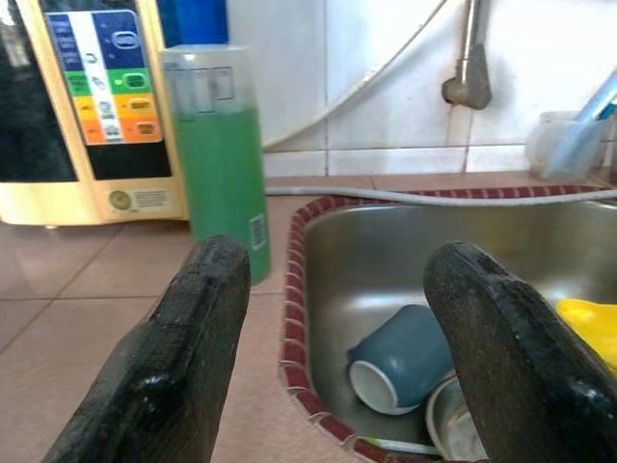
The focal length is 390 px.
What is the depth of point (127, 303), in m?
0.285
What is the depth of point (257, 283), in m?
0.302
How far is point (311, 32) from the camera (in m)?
0.445
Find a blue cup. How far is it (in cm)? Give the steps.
Pixel: (401, 356)
Endpoints: (376, 330), (427, 395)
Apparent size = sqrt((427 - 376)^2 + (395 - 330)^2) = 83 px
Real size ≈ 7.3 cm
Distance = focal length * real size / apparent size = 390 * 7.3 / 83 = 34.3 cm
